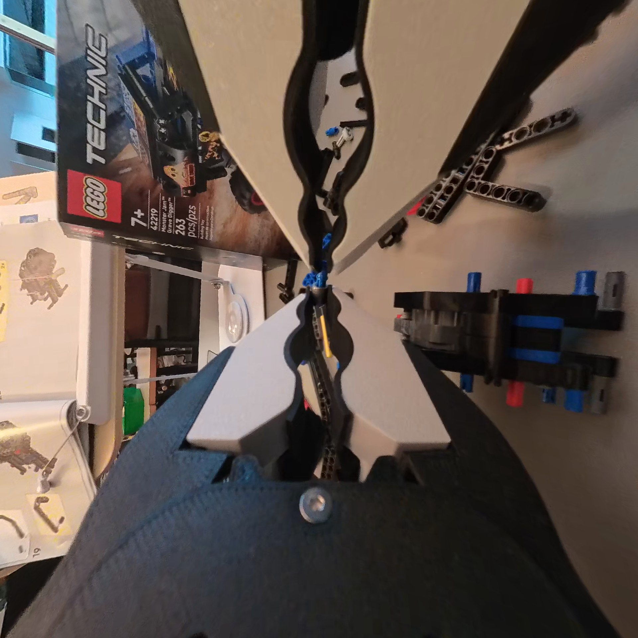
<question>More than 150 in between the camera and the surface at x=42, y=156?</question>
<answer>yep</answer>
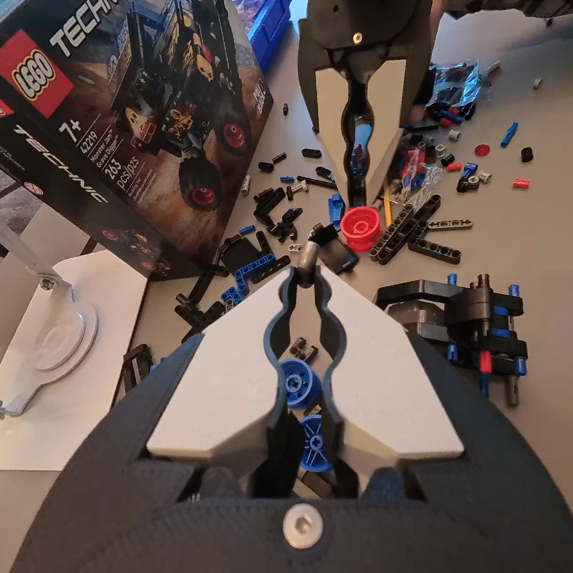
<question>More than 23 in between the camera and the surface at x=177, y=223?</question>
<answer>nope</answer>
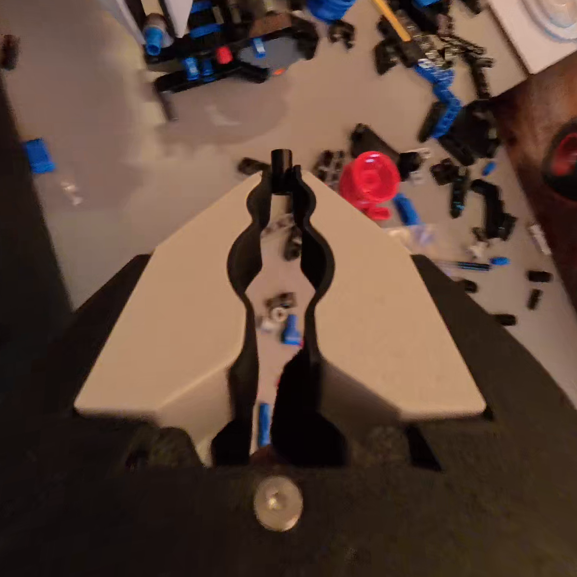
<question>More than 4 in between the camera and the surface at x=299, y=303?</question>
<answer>yep</answer>
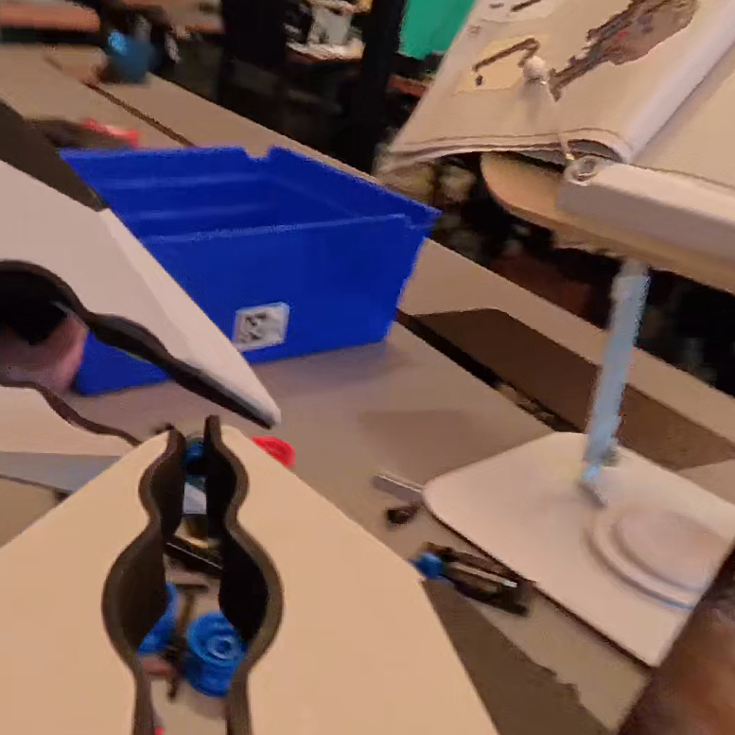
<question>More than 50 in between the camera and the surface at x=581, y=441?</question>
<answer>nope</answer>
